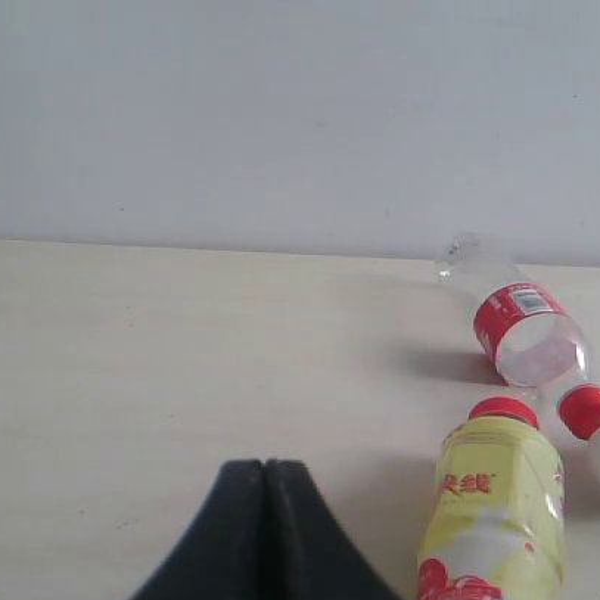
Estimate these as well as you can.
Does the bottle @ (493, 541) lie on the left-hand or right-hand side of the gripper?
Right, I think.
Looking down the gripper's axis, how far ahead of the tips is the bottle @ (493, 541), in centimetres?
Estimated 15.8 centimetres.
